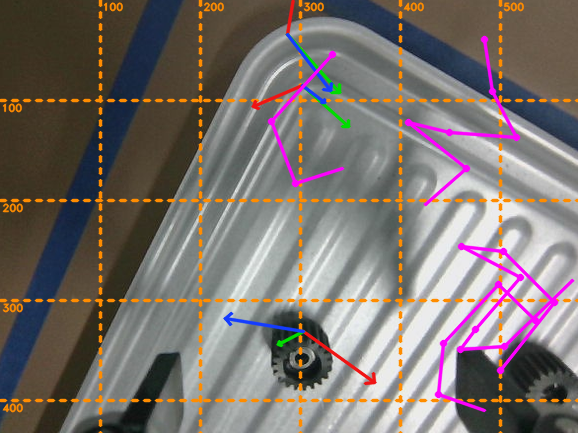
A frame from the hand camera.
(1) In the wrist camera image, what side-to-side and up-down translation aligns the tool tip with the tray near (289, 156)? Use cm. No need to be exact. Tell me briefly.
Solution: It needs 1 centimetre to the left and 7 centimetres up.
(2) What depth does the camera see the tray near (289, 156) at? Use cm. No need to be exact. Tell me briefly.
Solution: Roughly 15 centimetres from the viewpoint.
